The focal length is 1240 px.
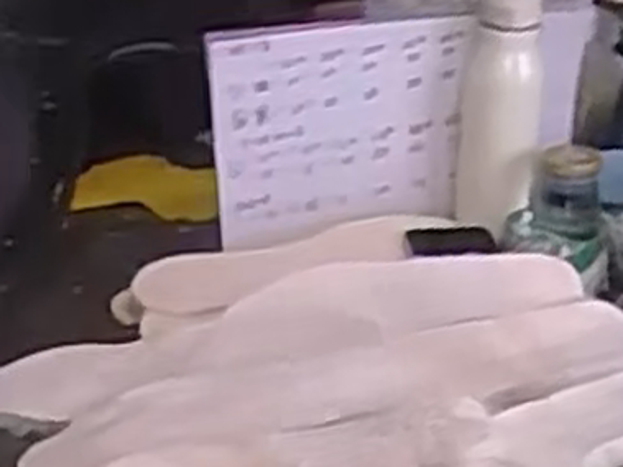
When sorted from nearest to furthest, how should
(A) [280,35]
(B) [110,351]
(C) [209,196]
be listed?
(B) [110,351]
(A) [280,35]
(C) [209,196]

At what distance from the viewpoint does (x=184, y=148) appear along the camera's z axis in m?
1.294

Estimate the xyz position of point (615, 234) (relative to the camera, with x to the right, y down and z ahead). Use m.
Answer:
(0.239, 0.000, 0.966)

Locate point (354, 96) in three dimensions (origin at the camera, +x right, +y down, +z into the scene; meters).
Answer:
(0.035, -0.110, 1.004)

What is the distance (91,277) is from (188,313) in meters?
0.168

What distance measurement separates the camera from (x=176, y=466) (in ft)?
2.423

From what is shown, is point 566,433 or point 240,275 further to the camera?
point 240,275

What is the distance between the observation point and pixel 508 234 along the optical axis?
99.4 cm

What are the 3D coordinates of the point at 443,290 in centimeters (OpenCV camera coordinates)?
(9.8, 4.2, 91.9)

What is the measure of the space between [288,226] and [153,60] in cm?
36.0

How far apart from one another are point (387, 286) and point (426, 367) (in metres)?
0.093

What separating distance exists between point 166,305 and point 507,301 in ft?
0.833

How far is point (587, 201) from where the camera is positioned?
3.214ft

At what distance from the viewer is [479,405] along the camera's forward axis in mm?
784

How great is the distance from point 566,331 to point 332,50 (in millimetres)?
286

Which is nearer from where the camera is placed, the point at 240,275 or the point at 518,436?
the point at 518,436

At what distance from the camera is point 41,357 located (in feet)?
2.813

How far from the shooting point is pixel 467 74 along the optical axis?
100.8cm

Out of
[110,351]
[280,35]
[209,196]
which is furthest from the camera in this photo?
[209,196]

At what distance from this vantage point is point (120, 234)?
3.718 feet

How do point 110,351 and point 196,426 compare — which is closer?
point 196,426

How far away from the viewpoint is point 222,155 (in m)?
1.018

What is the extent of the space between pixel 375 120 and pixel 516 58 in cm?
12.6
